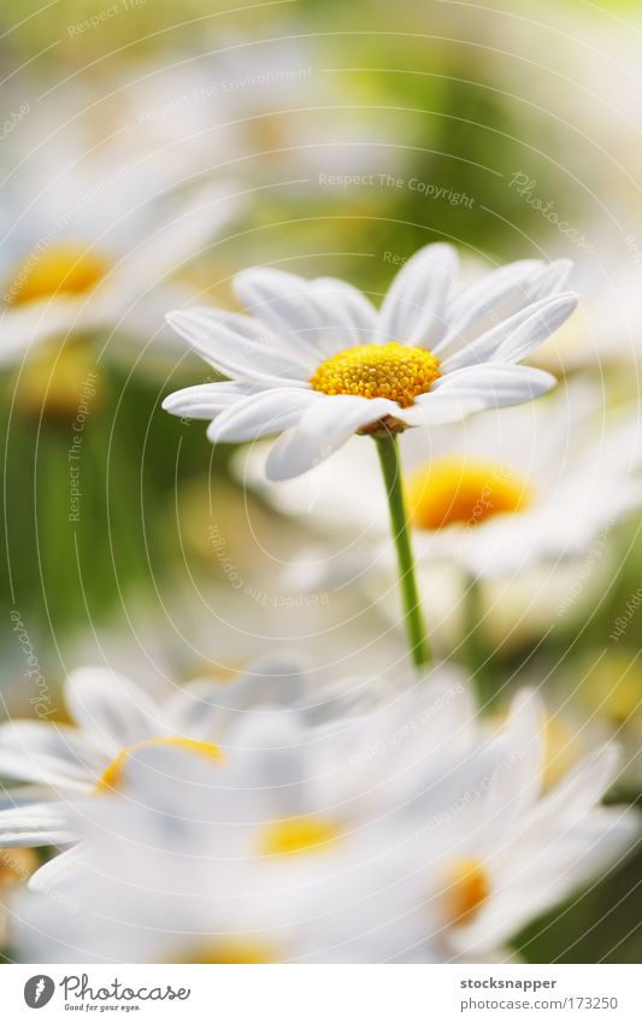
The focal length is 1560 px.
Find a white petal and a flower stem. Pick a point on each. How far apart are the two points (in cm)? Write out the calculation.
White petal: at (478, 392), depth ~ 15.1 cm
Flower stem: at (402, 548), depth ~ 15.9 cm
Offset across the image ~ 1.7 cm
Depth offset = 15.9 - 15.1 = 0.8 cm
Distance = sqrt(offset across the image**2 + depth offset**2) = sqrt(1.7**2 + 0.8**2) = 1.9 cm
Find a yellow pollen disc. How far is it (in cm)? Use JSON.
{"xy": [378, 372], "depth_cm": 16.2}
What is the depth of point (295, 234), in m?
0.224
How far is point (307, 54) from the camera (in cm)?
22.8
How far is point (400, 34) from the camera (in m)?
0.227
